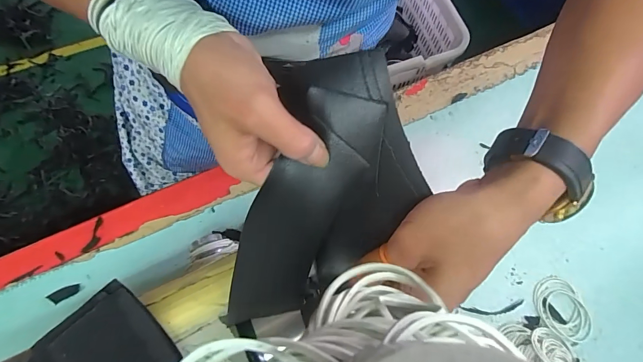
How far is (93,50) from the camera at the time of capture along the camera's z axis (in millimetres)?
1439

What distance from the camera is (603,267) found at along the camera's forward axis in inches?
16.72

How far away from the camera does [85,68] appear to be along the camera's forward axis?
1423 mm

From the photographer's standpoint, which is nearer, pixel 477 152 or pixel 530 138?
pixel 530 138

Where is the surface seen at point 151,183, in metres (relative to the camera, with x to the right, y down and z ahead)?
(-0.219, 0.003, 0.457)

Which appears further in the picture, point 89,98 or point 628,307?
point 89,98

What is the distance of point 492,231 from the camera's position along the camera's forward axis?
201 mm

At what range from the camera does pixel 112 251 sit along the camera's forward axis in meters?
0.41

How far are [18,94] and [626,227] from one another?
1.85 metres

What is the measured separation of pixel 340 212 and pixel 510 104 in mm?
379

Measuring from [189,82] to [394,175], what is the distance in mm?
139

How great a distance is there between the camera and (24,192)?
1.21 metres

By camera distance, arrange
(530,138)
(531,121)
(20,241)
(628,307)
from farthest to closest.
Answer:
(20,241) → (628,307) → (531,121) → (530,138)

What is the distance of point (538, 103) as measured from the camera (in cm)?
23.7

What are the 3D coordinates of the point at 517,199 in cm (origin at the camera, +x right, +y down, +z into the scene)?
(11.1, 1.0, 20.0)

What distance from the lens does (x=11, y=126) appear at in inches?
51.45

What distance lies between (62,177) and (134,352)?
1277 millimetres

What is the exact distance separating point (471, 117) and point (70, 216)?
1.29 m

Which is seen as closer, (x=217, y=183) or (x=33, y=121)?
(x=217, y=183)

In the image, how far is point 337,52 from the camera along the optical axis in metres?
0.31

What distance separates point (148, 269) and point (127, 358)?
0.19 m

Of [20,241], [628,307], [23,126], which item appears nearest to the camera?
[628,307]

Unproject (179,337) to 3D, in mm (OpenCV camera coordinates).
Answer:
(-102, 113, 254)
